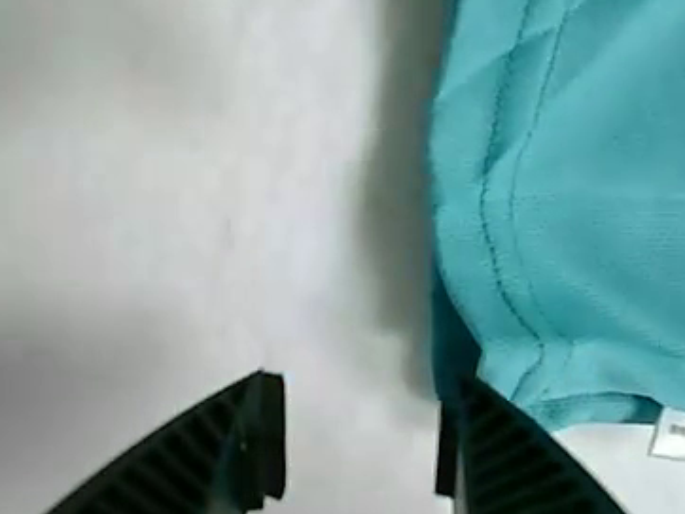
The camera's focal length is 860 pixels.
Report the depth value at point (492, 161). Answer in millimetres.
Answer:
162
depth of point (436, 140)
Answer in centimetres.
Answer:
16.1
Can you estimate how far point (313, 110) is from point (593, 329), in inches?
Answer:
2.9
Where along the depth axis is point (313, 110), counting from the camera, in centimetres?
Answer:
16.4
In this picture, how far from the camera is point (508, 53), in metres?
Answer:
0.157
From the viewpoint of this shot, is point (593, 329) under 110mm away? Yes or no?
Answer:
No.
